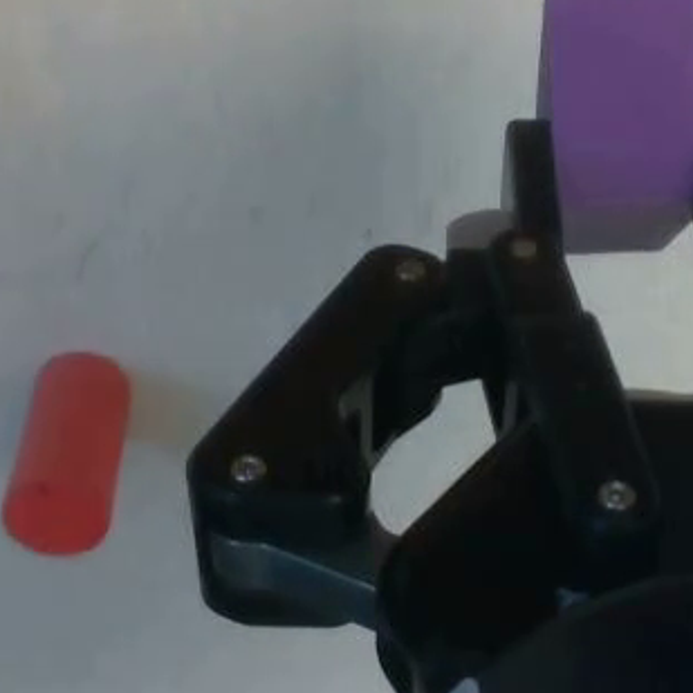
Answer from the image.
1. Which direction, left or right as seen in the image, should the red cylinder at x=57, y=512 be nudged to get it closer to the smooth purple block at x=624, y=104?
Right.
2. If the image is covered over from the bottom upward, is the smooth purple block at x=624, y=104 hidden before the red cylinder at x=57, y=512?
No.
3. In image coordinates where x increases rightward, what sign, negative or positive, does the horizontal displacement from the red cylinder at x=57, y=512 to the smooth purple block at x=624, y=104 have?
Positive.
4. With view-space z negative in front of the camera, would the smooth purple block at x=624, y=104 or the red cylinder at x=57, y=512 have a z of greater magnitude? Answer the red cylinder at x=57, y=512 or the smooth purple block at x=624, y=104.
The red cylinder.
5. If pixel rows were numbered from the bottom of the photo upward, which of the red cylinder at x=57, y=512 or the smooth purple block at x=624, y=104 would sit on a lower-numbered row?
The red cylinder.
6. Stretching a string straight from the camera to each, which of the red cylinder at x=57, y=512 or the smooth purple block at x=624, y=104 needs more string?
The red cylinder.
